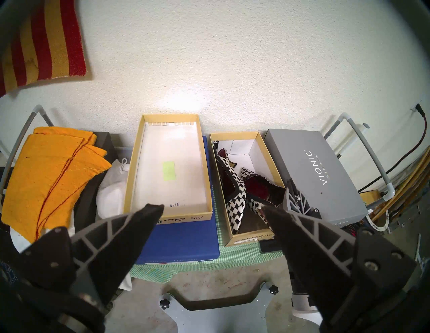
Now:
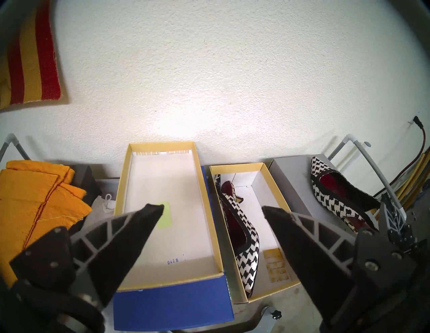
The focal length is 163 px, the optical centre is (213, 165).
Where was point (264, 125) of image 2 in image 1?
[261, 101]
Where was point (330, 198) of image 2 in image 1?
moved
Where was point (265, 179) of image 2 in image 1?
[260, 147]
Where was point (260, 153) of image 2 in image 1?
[259, 128]
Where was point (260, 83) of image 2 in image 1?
[256, 62]
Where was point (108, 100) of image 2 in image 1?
[126, 77]
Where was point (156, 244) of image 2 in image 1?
[162, 192]
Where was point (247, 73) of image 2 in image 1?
[243, 52]
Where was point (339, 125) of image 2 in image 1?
[336, 105]
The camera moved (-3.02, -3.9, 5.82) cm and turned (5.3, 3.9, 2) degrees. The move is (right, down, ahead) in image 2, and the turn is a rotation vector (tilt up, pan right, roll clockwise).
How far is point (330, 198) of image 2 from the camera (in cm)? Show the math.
Same point in image 1: it moved, so can't triangulate
Depth: about 30.4 cm
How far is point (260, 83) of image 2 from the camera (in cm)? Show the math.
Same point in image 1: (256, 62)
Lens distortion: too large to triangulate
Depth: about 31.2 cm
